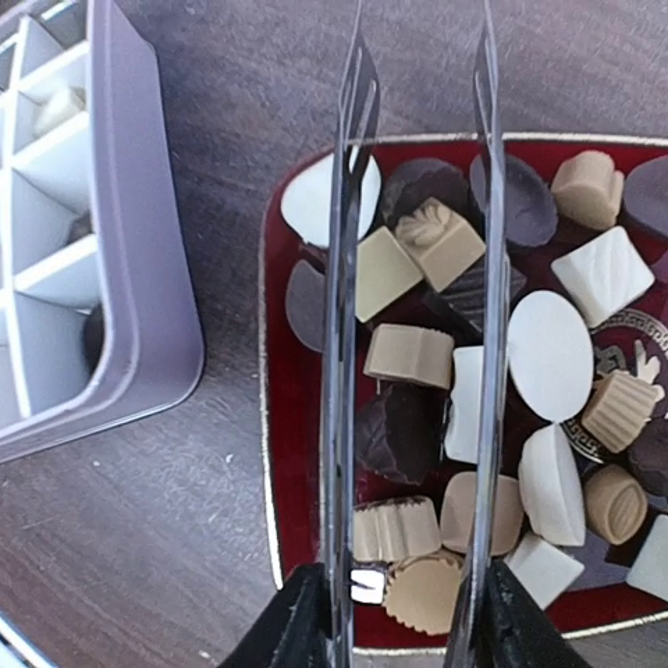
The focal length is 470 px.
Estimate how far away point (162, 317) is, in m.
0.13
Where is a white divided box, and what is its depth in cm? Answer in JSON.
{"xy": [60, 226], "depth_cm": 14.3}
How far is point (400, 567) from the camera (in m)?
0.13
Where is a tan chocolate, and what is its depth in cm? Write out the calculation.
Location: (407, 354)
Endpoints: (369, 348), (451, 361)
Size in the image = √((451 - 369)² + (361 - 348)²) = 83 px
Physical size ≈ 2.4 cm
Depth = focal length × physical size / size in the image = 470 × 2.4 / 83 = 13.6 cm
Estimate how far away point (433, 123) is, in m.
0.17
